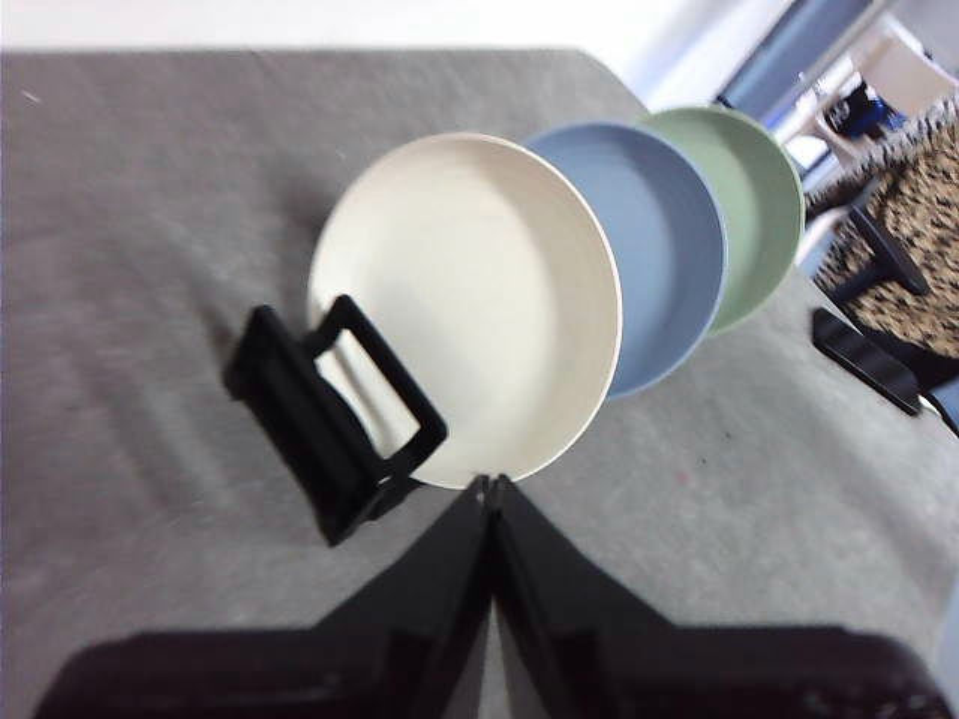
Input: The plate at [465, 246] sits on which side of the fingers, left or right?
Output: Left
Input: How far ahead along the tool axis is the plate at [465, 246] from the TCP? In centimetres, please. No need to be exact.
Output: 30cm
